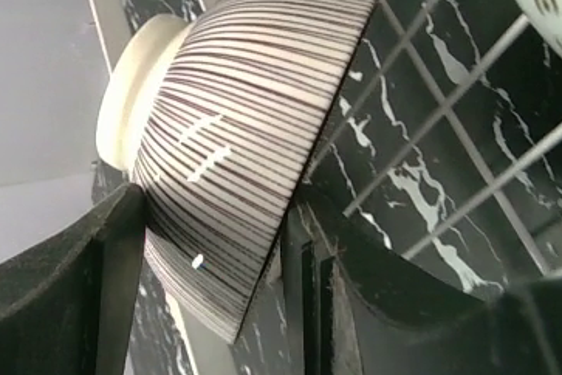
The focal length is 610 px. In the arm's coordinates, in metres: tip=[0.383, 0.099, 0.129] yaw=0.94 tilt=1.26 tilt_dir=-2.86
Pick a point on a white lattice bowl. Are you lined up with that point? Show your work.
White lattice bowl: at (217, 104)
Spot straight below the gripper: (548, 143)
Error right in the picture ≈ 0.013 m, after correcting for the viewing angle (in raw pixels, the point is left of the landing spot)
Error up in the picture ≈ 0.025 m
Picture right, in the arm's axes = (cos(yaw), sin(yaw)) = (cos(0.94), sin(0.94)) = (0.590, 0.808)
Picture up, in the arm's axes = (-sin(yaw), cos(yaw)) = (-0.808, 0.590)
Move = error right * picture right + error up * picture up = 0.013 * (0.590, 0.808) + 0.025 * (-0.808, 0.590) = (-0.013, 0.025) m
Target = tip + move = (0.383, 0.099) + (-0.013, 0.025) = (0.370, 0.124) m
Distance to move = sqrt((-0.013)^2 + 0.025^2) = 0.028 m
Lined up (within 0.02 m)? 0.028 >= 0.02, so no
